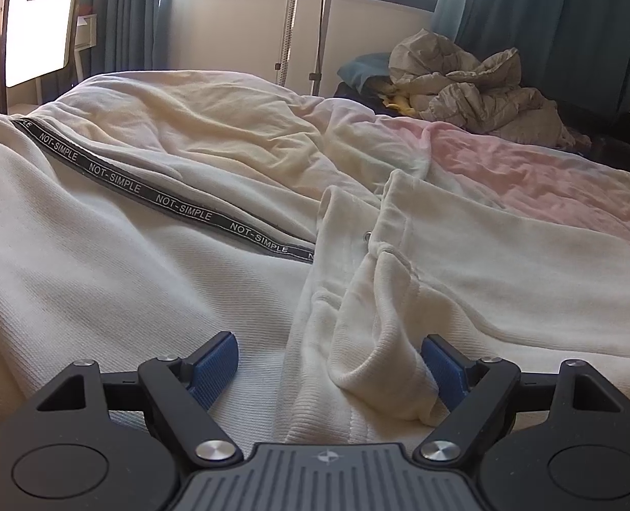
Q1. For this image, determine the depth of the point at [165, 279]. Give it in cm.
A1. 16.8

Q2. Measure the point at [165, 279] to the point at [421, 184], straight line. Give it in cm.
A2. 20.4

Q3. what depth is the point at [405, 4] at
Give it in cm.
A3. 140.1

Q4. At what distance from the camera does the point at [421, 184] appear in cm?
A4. 28.6

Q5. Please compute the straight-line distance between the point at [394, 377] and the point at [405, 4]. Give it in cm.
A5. 175.7

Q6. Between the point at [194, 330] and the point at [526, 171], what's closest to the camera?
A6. point at [194, 330]

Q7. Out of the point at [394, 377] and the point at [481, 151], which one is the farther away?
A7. point at [481, 151]

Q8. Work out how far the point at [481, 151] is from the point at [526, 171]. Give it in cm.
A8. 7.4

